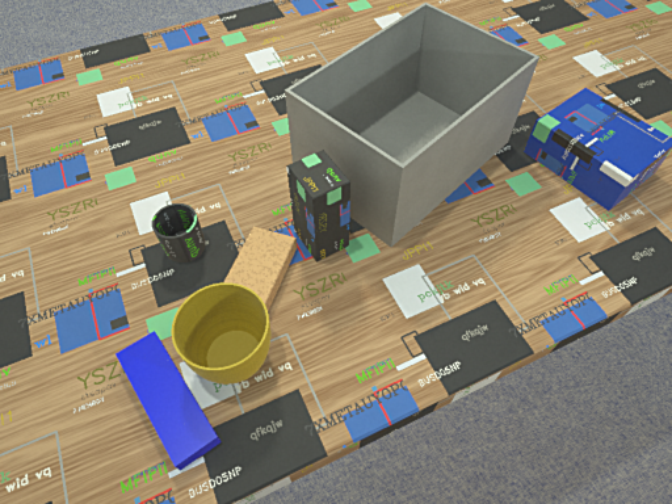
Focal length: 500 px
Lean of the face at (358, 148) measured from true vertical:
1 degree
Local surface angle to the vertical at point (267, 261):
90 degrees
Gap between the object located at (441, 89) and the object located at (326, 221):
1.6 cm
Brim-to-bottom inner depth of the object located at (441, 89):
9.9 cm
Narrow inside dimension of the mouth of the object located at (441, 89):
12.3 cm
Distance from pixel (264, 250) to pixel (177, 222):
8.6 cm
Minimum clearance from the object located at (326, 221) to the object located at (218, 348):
7.4 cm
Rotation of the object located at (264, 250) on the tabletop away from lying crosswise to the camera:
72 degrees
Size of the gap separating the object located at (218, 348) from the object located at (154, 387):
1.2 cm
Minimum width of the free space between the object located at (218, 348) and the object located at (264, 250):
0.9 cm
